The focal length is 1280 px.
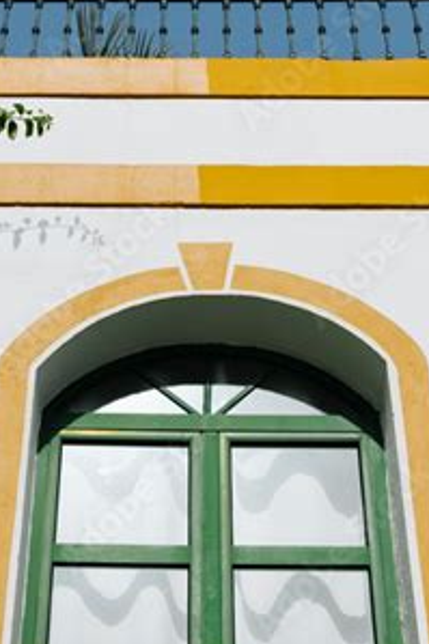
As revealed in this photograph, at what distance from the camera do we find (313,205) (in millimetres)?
5993

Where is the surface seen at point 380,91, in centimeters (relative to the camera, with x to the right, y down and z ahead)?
(84, -117, 648)

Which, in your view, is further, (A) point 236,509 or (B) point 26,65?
(B) point 26,65

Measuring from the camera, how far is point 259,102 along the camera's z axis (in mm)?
6456

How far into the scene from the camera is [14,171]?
609 centimetres

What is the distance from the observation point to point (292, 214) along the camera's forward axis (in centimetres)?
598

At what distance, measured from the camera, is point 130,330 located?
5800 mm

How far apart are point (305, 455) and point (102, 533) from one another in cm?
97

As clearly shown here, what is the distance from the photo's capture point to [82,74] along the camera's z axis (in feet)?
21.4

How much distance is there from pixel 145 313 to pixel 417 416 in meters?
1.30

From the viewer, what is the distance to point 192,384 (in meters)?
5.94

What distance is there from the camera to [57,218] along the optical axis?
594 centimetres

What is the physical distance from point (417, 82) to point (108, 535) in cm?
281

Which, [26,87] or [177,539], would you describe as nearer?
[177,539]

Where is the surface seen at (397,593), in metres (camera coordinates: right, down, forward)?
(0.74, 1.10, 5.19)

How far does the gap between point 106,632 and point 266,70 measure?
2990 millimetres

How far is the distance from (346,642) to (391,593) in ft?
0.90

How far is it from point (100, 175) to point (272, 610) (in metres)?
2.22

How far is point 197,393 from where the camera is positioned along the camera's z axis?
5908 millimetres

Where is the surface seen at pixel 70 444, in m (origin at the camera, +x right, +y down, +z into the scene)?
(-0.64, 0.54, 5.67)
